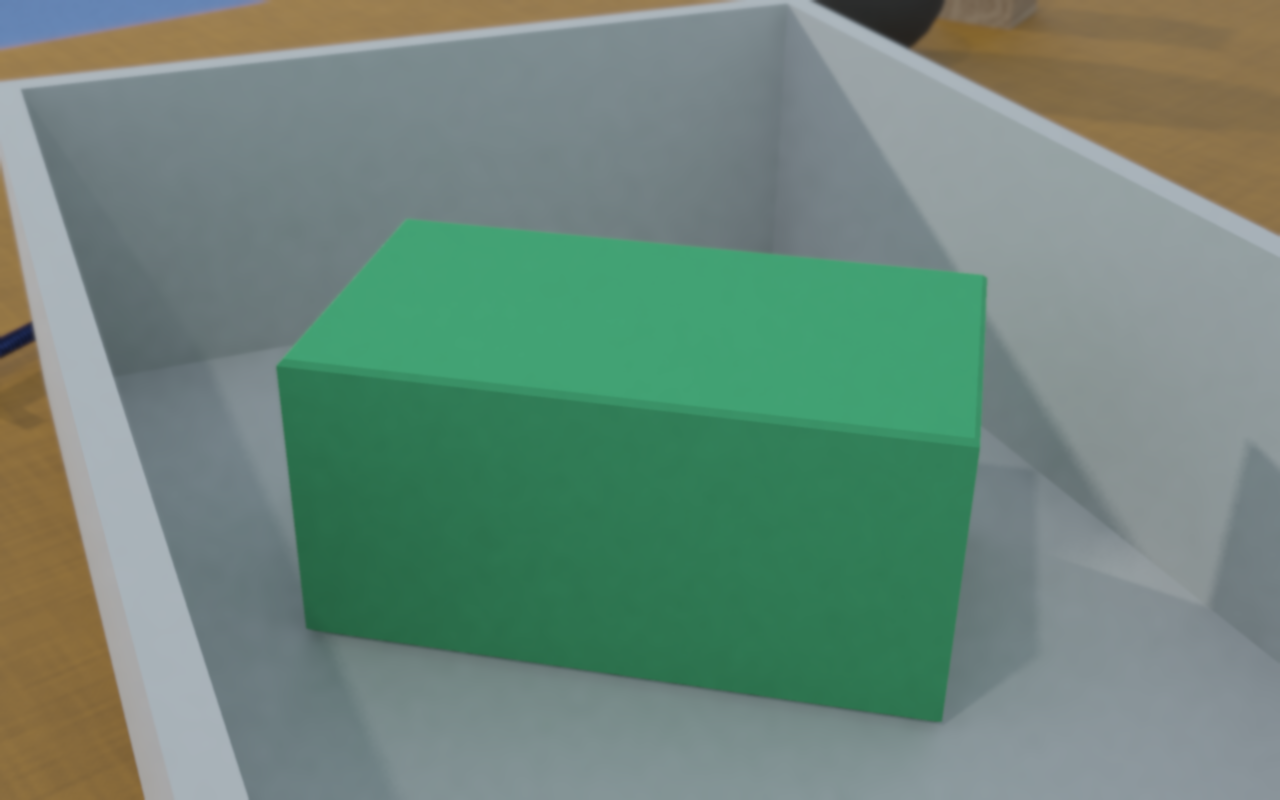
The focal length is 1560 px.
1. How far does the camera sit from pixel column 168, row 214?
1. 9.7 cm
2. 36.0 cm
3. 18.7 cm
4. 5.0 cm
2
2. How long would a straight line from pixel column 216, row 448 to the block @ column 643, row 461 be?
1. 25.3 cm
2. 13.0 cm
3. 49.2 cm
2
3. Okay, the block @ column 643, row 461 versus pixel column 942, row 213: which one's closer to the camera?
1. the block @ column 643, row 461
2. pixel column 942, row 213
1
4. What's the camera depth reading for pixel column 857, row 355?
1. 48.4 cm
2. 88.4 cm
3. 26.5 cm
3
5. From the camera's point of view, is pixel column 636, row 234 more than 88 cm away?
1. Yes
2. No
2
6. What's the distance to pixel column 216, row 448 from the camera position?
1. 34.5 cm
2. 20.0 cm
1
